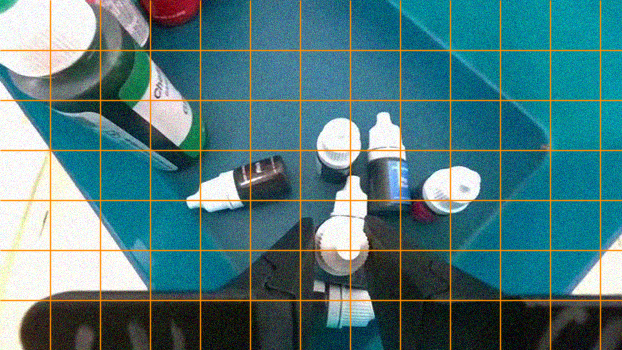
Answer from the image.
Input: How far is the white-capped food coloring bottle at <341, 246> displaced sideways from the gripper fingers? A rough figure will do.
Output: Should be 2 mm to the left.
